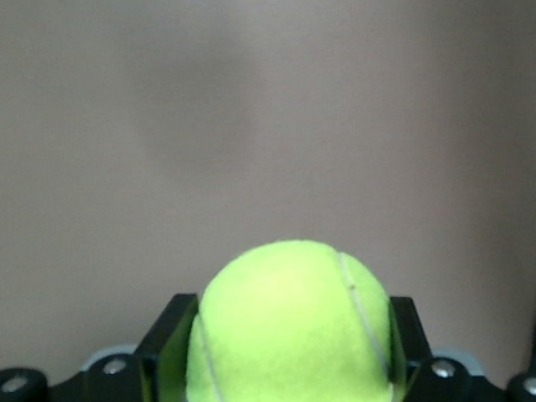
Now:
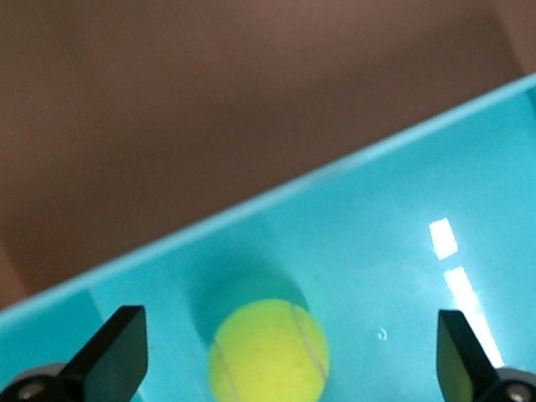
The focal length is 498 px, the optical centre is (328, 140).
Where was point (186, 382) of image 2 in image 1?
out of view
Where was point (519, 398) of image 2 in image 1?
on the gripper
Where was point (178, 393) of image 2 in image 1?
out of view
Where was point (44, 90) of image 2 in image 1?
out of view
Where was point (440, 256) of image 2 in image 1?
out of view
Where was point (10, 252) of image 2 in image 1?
out of view
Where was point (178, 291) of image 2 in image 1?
out of view
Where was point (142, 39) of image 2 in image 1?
out of view
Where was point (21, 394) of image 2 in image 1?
on the gripper
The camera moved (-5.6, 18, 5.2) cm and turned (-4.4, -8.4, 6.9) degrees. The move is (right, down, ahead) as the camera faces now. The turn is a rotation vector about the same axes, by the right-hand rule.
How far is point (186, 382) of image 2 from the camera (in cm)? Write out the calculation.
Same point in image 1: out of view, so can't triangulate
Depth by eye ≈ 29.3 cm
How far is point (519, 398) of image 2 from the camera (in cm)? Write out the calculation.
Same point in image 1: it moves with the camera, so can't triangulate
Depth by eye ≈ 10.2 cm
